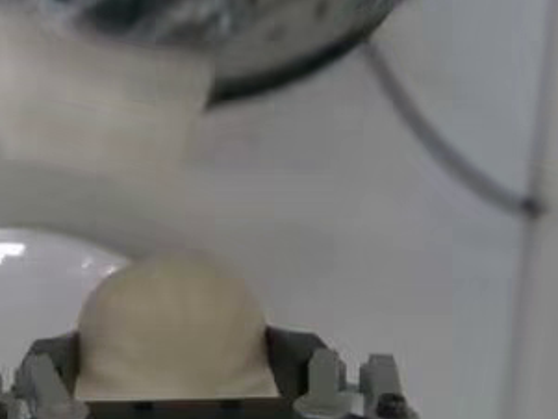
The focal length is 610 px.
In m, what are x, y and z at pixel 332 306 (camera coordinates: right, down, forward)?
(0.036, 0.069, 0.445)

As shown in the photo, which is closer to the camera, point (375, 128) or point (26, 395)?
point (26, 395)

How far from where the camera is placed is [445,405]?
0.465m

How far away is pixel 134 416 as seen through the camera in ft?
0.510

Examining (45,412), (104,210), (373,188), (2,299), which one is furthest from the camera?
(373,188)

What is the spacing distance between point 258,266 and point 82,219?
126mm

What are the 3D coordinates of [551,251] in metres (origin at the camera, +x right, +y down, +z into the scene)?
(0.201, 0.032, 0.505)

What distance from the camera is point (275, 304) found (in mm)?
432

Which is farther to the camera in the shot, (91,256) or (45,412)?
(91,256)

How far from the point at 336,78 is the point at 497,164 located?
0.140 metres

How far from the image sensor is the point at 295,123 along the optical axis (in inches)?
17.73

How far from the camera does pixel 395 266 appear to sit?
0.464 m

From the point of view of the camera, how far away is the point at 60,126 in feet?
0.696

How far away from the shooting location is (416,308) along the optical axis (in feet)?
1.527

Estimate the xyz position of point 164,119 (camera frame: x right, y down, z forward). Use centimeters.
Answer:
(-4.3, -3.3, 22.3)

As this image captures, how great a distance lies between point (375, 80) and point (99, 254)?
9.53 inches

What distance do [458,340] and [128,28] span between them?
13.08 inches

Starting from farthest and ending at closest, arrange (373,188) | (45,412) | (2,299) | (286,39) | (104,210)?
(373,188), (104,210), (2,299), (286,39), (45,412)

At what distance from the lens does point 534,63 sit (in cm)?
51.8

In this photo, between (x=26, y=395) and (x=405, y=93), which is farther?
(x=405, y=93)

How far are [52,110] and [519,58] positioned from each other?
0.411 meters

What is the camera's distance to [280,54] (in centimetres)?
28.4

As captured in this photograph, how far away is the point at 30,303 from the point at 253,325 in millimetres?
199
